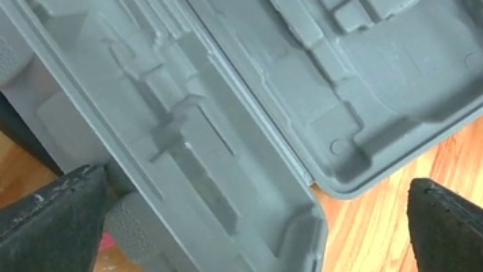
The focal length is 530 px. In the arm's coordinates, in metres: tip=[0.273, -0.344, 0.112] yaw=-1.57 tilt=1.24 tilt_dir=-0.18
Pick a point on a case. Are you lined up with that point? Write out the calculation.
Case: at (217, 34)
Going straight down, the gripper lands at: (190, 207)
Error right in the picture ~ 0.021 m
Error up in the picture ~ 0.091 m
Picture right, in the arm's axes = (cos(yaw), sin(yaw)) = (cos(-1.57), sin(-1.57)) = (0.001, -1.000)
Picture up, in the arm's axes = (-sin(yaw), cos(yaw)) = (1.000, 0.001)
Move = error right * picture right + error up * picture up = 0.021 * (0.001, -1.000) + 0.091 * (1.000, 0.001) = (0.091, -0.021) m
Goal = tip + move = (0.273, -0.344) + (0.091, -0.021) = (0.364, -0.365) m
Length of the move = sqrt(0.091**2 + (-0.021)**2) = 0.093 m
Lined up (within 0.02 m)? 0.093 >= 0.02, so no
